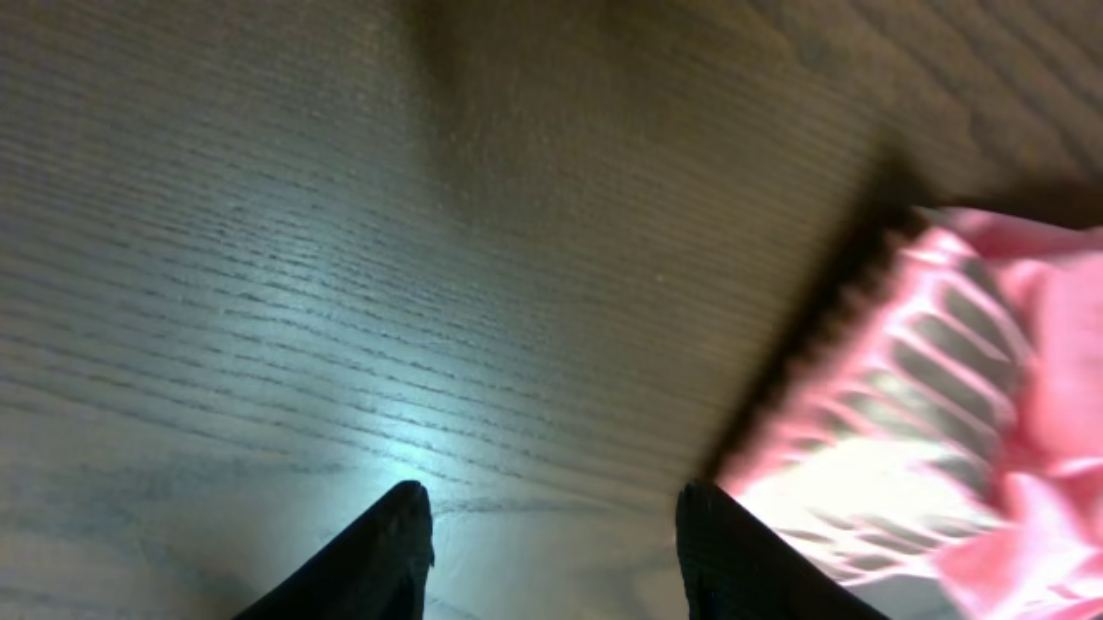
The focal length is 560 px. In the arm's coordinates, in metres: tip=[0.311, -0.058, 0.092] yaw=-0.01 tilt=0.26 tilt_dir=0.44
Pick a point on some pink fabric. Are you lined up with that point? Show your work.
Pink fabric: pixel (1021, 574)
Spot straight below the gripper: (484, 309)
Gap right in the image ≈ 0.208 m
Gap up in the image ≈ -0.111 m
Image right, in the arm's axes = (cos(yaw), sin(yaw)) = (cos(-0.01), sin(-0.01)) = (1.000, -0.010)
Image up, in the arm's axes = (-sin(yaw), cos(yaw)) = (0.010, 1.000)
Move = gap right × image right + gap up × image up = 0.208 × (1.000, -0.010) + (-0.111) × (0.010, 1.000) = (0.207, -0.113) m
Goal = tip + move = (0.311, -0.058) + (0.207, -0.113) = (0.518, -0.171) m
Length of the move = √(0.207² + (-0.113)²) = 0.236 m
Lined up (within 0.02 m)? 0.236 ≥ 0.02, so no
